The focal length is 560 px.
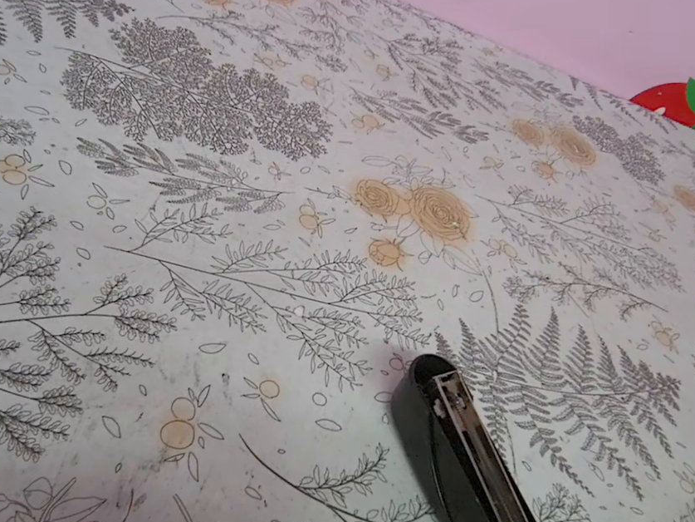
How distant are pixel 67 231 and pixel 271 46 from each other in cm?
20.3

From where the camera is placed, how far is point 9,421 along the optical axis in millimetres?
190

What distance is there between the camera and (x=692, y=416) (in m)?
0.322

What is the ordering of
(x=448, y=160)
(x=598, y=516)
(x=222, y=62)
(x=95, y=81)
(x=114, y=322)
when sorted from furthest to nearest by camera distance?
(x=448, y=160) > (x=222, y=62) > (x=95, y=81) > (x=598, y=516) > (x=114, y=322)

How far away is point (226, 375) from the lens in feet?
0.759

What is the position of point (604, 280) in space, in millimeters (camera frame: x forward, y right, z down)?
(366, 162, 13)

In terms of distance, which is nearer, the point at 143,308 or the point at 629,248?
the point at 143,308

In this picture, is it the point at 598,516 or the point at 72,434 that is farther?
the point at 598,516

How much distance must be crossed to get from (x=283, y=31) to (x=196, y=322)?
0.242 meters

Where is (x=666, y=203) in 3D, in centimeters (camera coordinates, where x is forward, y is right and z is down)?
(45.7, 24.8, -4.1)

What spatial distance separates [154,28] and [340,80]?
126 mm

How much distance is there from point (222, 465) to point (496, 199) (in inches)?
9.74

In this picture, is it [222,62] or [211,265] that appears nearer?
[211,265]

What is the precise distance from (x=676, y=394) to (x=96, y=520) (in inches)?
12.14

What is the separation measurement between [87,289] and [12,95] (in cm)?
11.9

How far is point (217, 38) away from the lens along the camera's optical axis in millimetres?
369

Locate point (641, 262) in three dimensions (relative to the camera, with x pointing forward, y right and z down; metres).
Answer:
(0.394, 0.198, 0.002)

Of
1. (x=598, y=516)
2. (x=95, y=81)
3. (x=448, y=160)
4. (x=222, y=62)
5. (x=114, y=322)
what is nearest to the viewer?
(x=114, y=322)

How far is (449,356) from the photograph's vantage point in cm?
28.2

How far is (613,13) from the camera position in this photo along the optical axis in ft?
1.752

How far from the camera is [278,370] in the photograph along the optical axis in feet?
0.793

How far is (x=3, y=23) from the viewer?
30.5cm

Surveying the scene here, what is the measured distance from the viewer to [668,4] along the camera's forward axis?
52.6 cm
